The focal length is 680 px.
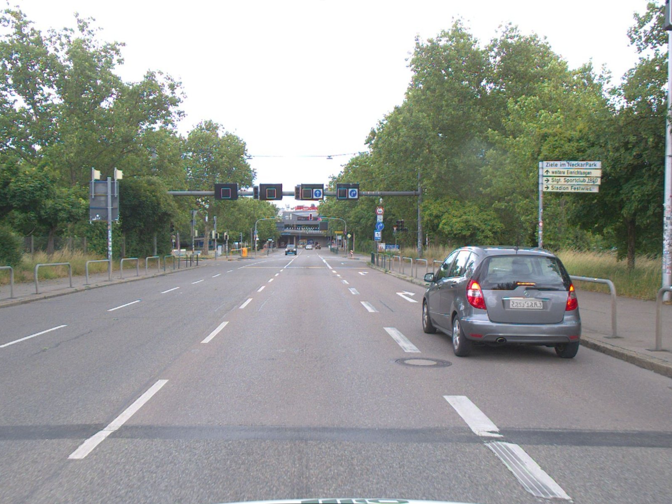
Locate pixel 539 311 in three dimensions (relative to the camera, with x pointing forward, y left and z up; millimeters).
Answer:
(9020, -2689, -746)

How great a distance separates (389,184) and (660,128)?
4141 centimetres

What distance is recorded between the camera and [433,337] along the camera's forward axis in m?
11.6

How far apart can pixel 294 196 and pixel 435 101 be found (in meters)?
13.4

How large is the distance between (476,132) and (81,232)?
26.0m

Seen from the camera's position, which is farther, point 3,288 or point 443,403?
point 3,288

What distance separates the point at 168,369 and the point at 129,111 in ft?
101

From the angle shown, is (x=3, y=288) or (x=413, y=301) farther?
(x=3, y=288)

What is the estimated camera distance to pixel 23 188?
82.1 feet

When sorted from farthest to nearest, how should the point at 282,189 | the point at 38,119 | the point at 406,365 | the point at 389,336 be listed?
the point at 282,189
the point at 38,119
the point at 389,336
the point at 406,365

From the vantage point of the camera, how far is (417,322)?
1383 cm

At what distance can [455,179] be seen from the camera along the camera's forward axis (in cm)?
5016

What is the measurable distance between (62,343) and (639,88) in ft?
48.8

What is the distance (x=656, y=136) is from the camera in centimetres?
1726

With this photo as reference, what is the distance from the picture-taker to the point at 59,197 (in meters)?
31.9

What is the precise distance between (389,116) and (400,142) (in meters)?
5.71

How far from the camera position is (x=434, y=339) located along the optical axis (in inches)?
445

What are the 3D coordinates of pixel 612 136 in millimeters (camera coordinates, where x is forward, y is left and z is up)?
(18067, -7289, 2903)

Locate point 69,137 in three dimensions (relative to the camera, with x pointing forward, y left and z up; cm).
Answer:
(3453, 1372, 560)

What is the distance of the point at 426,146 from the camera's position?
45.4m

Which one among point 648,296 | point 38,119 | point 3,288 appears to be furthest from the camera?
point 38,119

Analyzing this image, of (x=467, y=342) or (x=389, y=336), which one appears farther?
(x=389, y=336)

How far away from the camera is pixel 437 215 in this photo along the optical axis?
4530 centimetres
